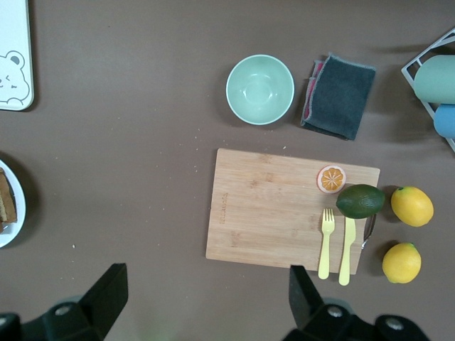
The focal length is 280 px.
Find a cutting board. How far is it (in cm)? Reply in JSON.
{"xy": [284, 209], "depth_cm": 56.6}
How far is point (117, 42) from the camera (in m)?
0.522
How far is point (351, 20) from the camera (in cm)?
51.0
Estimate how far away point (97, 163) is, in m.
0.567
